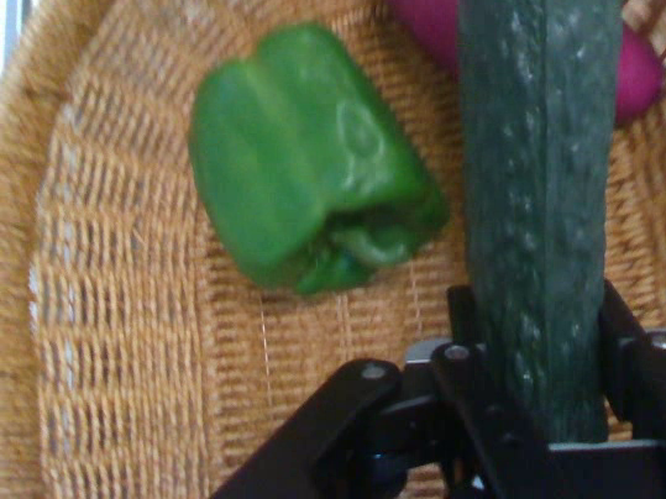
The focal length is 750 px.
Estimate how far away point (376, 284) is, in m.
0.266
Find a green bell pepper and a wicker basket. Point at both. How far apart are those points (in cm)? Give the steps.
Green bell pepper: at (319, 195), depth ~ 21.9 cm
Wicker basket: at (150, 368), depth ~ 26.4 cm
Offset across the image ~ 8.8 cm
Depth offset = 26.4 - 21.9 = 4.5 cm
Straight-line distance = sqrt(offset across the image**2 + depth offset**2) = sqrt(8.8**2 + 4.5**2) = 9.9 cm
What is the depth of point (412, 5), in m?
0.241
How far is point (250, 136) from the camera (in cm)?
22.9
